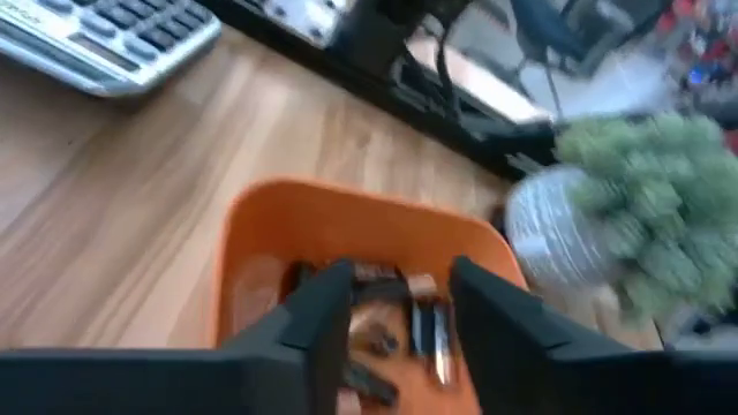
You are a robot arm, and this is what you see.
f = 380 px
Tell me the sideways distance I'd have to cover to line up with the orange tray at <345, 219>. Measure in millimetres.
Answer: Left: 24 millimetres
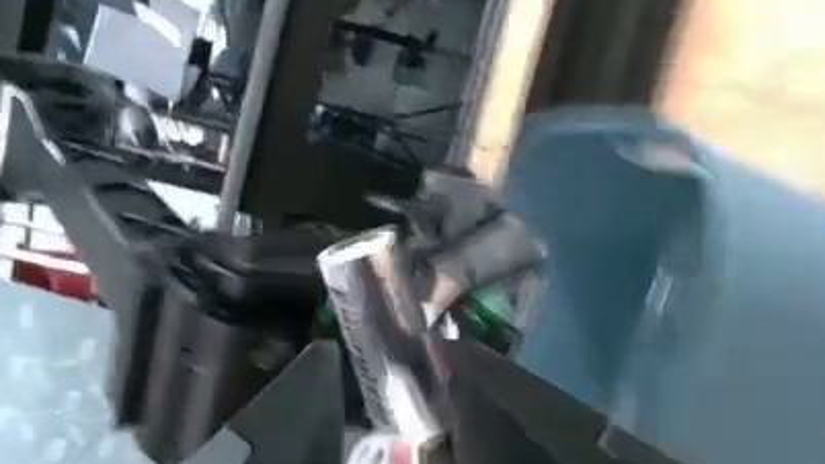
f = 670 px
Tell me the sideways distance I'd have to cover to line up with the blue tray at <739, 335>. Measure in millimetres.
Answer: Right: 54 millimetres
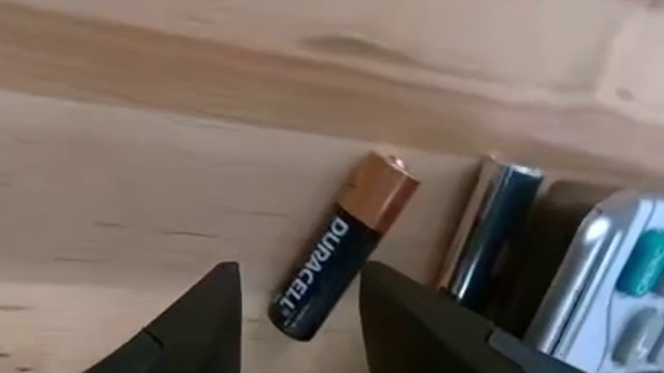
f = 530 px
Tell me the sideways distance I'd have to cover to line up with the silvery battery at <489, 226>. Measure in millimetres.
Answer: Right: 48 millimetres
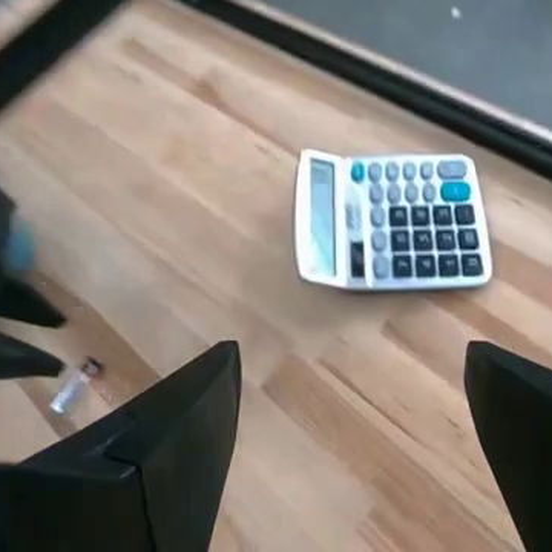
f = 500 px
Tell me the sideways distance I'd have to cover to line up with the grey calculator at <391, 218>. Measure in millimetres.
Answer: Right: 49 millimetres
